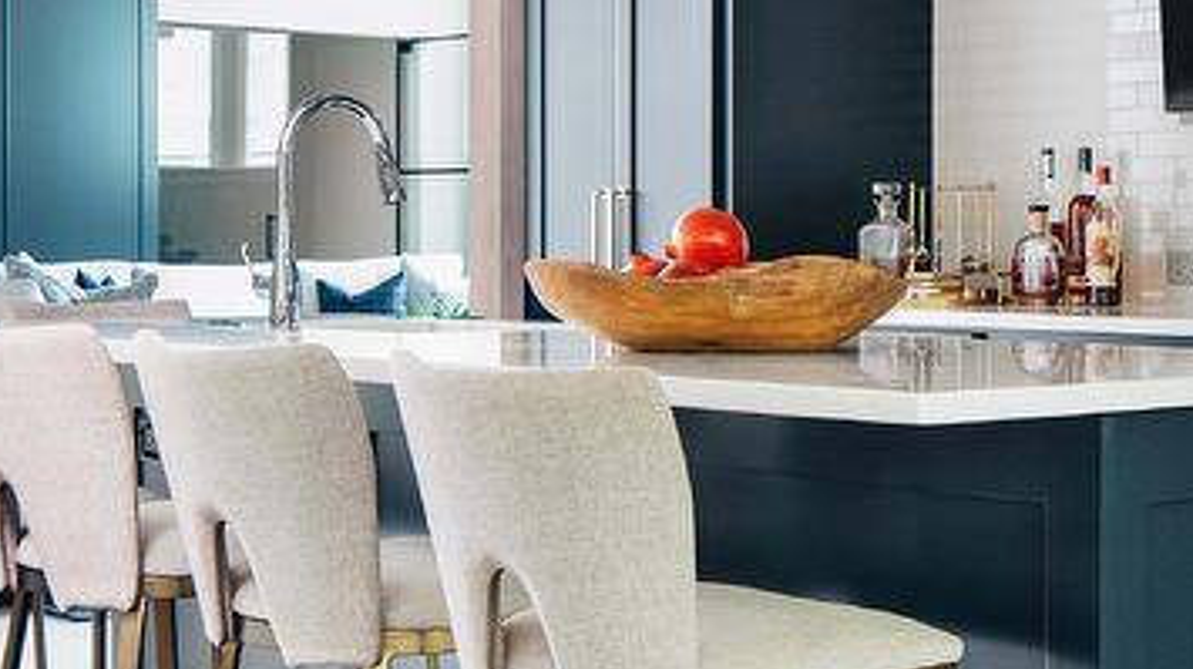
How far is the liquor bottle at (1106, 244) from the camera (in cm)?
546.9
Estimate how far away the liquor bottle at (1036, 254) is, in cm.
556.2
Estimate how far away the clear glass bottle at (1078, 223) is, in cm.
557.8
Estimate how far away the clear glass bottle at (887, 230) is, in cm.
508.2
